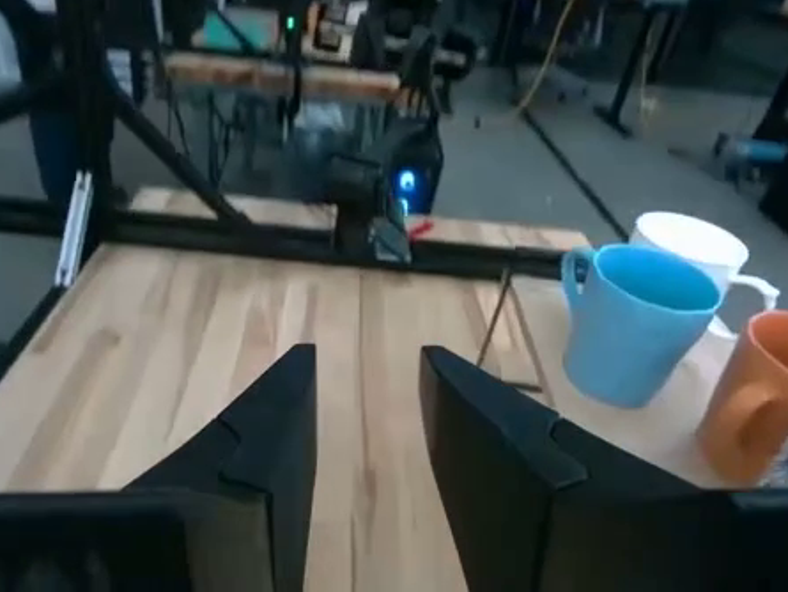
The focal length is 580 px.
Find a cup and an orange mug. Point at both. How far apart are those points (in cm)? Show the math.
Cup: at (643, 307), depth ≈ 37.4 cm
Orange mug: at (769, 396), depth ≈ 32.9 cm
Gap across the image ≈ 6.9 cm
Depth gap = 37.4 - 32.9 = 4.5 cm
Total distance = √(gap across the image² + depth gap²) = √(6.9² + 4.5²) = 8.2 cm
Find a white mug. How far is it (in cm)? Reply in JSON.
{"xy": [679, 234], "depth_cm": 48.1}
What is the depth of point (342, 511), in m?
0.50
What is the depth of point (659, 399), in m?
0.44
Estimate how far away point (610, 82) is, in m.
4.76
